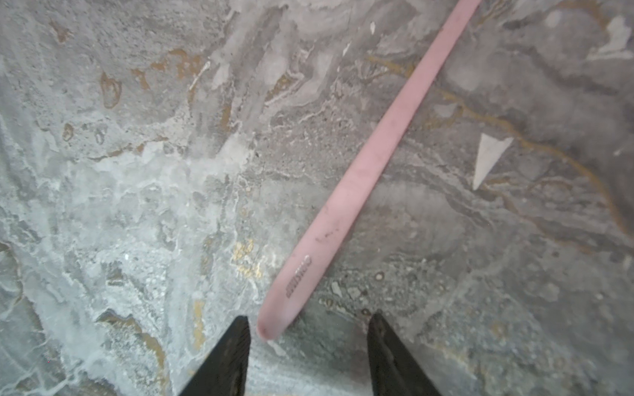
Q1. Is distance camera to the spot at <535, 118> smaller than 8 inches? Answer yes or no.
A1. Yes.

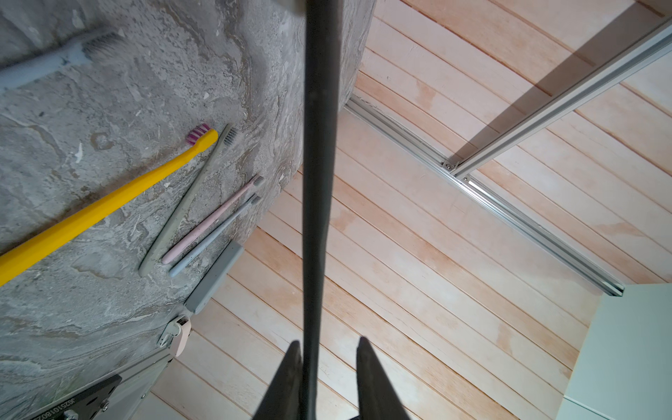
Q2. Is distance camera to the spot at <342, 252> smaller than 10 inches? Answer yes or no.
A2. No.

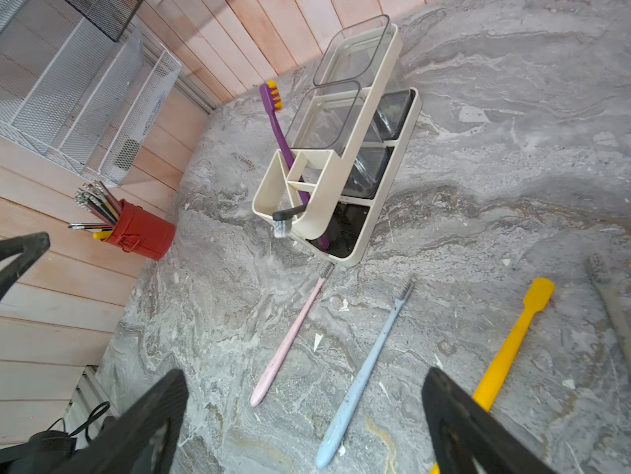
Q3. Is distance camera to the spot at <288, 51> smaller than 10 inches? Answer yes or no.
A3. No.

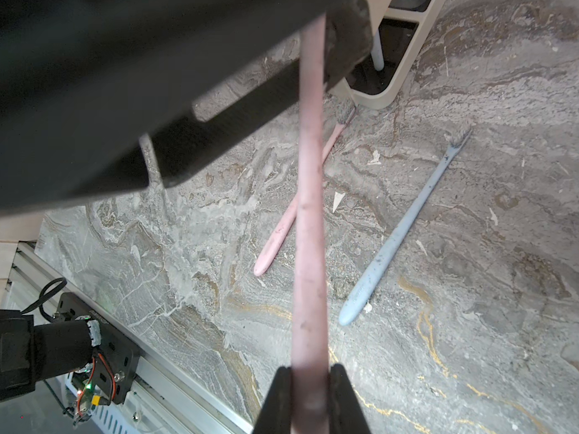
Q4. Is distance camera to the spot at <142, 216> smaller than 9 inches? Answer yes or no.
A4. No.

